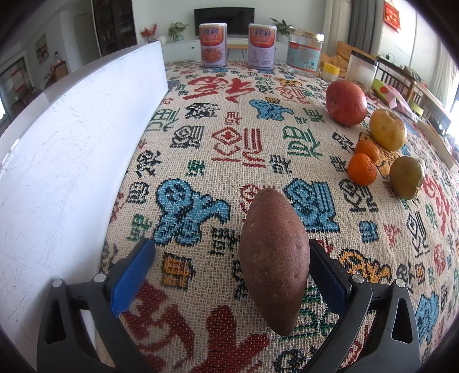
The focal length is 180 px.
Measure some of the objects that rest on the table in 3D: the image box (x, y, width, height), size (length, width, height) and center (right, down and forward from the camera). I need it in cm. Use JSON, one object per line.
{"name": "brown sweet potato", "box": [240, 188, 70, 148], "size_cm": [8.0, 3.4, 3.8], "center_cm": [2.2, 4.1, 8.8]}

